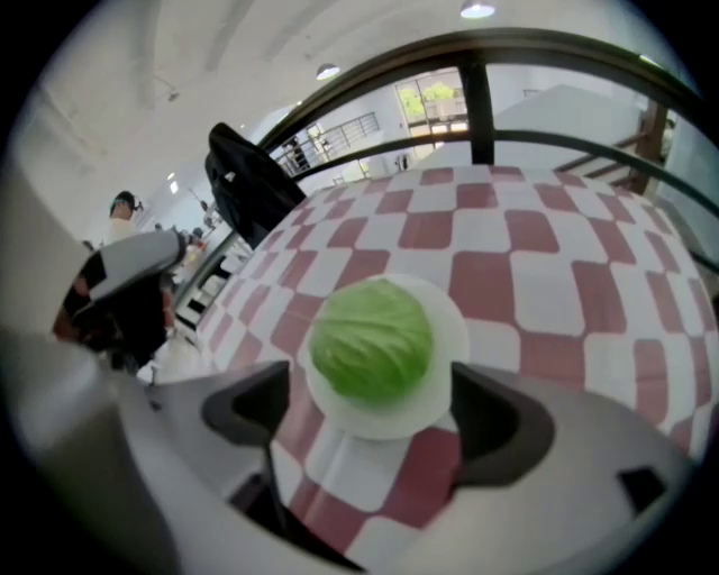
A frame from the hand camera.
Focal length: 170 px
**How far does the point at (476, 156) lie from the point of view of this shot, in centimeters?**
about 30.9 cm

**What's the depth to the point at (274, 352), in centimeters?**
about 19.7 cm

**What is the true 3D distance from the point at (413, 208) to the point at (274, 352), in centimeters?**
about 30.0 cm

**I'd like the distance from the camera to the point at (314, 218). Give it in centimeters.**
about 39.8 cm

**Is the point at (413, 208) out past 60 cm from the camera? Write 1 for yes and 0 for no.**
0

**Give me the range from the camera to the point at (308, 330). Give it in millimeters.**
about 197 mm

